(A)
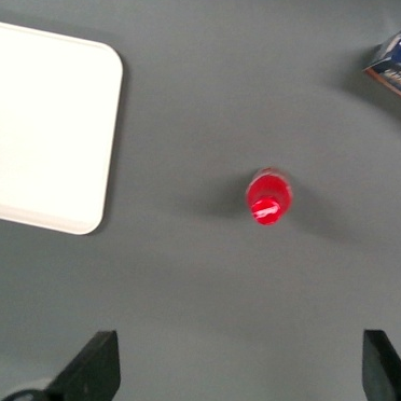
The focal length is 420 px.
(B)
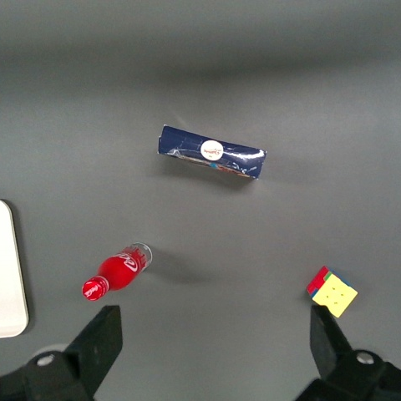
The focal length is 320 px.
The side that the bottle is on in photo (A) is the right.
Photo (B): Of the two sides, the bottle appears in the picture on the left.
